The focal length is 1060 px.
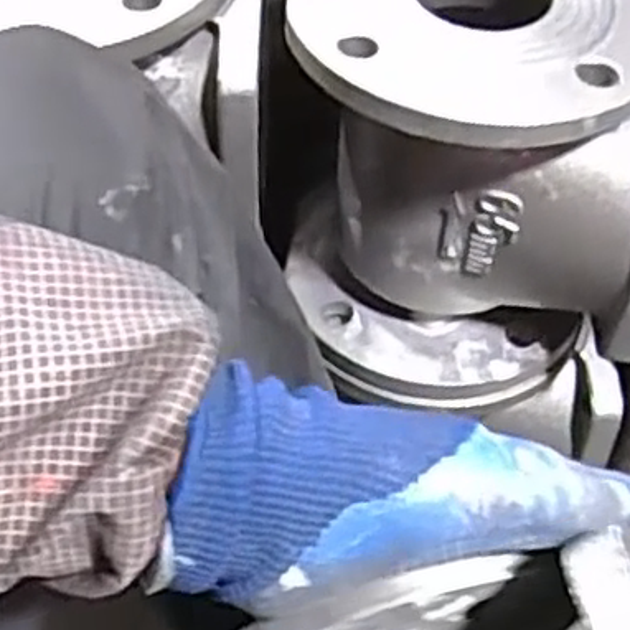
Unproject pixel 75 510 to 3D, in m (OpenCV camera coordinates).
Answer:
(-0.058, 0.047, 0.257)

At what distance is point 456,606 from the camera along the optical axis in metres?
0.32

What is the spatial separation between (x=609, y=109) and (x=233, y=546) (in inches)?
10.06

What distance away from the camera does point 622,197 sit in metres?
0.47

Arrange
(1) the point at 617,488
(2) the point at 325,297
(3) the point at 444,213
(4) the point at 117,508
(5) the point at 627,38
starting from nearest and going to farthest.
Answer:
(4) the point at 117,508 < (1) the point at 617,488 < (5) the point at 627,38 < (3) the point at 444,213 < (2) the point at 325,297

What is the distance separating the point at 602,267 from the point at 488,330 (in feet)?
0.34

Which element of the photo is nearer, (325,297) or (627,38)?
(627,38)

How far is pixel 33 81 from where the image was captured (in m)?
0.33

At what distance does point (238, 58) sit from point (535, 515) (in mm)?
271

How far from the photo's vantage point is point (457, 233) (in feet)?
1.69

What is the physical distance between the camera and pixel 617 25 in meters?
0.46

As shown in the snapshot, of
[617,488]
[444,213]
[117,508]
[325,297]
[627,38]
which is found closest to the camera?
[117,508]

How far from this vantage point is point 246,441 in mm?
278

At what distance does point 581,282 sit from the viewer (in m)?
0.51

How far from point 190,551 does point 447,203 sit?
26.8 centimetres

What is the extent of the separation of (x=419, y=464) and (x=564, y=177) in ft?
0.76

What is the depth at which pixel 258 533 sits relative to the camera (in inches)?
11.05

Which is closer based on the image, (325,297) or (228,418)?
(228,418)

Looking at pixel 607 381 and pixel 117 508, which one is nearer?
pixel 117 508

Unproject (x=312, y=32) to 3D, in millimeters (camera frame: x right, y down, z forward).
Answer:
(-1, -124, 461)

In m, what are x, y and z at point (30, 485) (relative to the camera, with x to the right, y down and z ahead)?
(-0.072, 0.043, 0.268)

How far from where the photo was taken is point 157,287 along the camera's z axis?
28.3 cm

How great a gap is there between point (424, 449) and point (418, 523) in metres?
0.02
